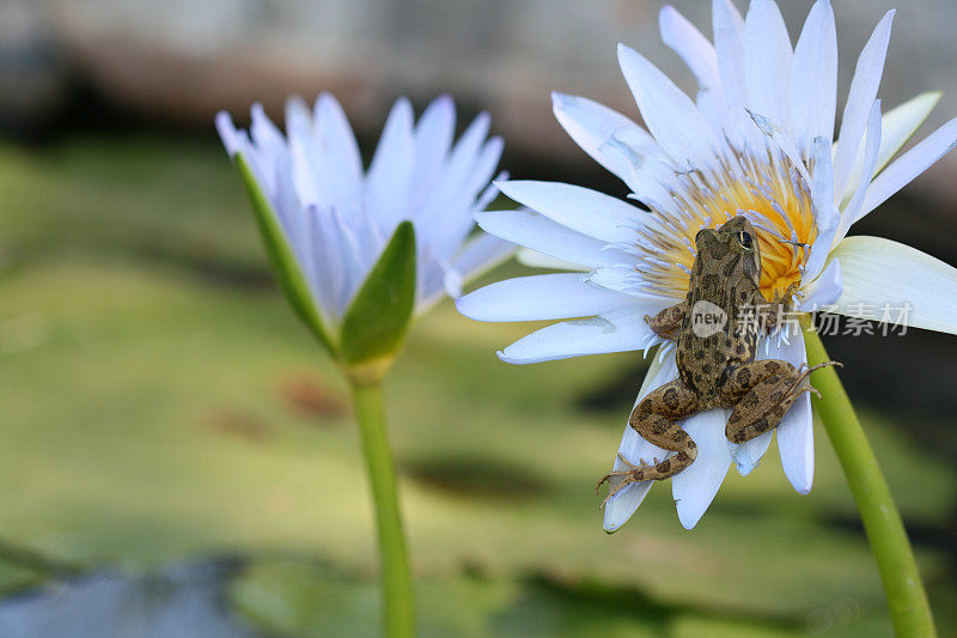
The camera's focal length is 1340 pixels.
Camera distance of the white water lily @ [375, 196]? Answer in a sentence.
The white water lily @ [375, 196] lies at roughly 25.1 cm from the camera.
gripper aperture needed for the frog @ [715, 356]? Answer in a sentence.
Side to side, the width of the frog @ [715, 356] is about 2.6 cm.
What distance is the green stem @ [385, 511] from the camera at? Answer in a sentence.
The distance from the camera to the green stem @ [385, 511] is 21.8 cm.
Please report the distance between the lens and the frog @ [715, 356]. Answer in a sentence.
The frog @ [715, 356] sits 18.5 cm from the camera.
